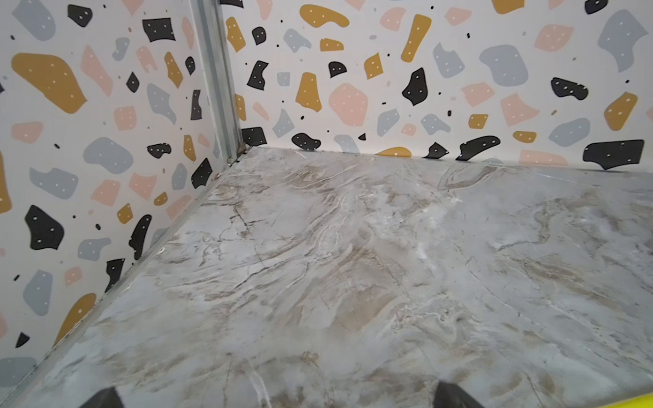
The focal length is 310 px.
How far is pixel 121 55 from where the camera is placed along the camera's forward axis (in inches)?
13.08

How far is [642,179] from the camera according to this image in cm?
41.7

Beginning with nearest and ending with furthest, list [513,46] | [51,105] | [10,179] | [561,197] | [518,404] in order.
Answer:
[518,404] → [10,179] → [51,105] → [561,197] → [513,46]

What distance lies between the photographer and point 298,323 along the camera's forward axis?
0.245m

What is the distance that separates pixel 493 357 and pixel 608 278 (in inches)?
5.33

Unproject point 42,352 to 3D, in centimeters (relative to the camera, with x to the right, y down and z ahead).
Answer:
(-27.2, 13.2, 25.7)

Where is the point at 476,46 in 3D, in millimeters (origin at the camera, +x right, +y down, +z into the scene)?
(176, -177, 433)

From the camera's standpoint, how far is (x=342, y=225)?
34.8cm

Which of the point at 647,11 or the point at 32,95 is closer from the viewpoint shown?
the point at 32,95

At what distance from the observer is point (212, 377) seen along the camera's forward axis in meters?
0.207

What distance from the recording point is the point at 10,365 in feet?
0.757

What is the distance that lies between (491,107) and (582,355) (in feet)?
1.033

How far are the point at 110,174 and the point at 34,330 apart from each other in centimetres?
16.2

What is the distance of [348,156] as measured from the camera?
1.580 ft

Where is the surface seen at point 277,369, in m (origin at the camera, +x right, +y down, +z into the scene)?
(-0.036, 0.110, 0.214)

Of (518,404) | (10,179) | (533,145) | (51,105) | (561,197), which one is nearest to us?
(518,404)

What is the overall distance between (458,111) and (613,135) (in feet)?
0.580

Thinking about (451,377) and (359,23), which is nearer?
(451,377)

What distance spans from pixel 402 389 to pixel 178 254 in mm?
235

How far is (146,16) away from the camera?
36.4 centimetres

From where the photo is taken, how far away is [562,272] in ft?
0.969

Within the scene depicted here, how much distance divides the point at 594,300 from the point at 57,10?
1.654 feet

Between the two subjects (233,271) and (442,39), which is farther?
(442,39)
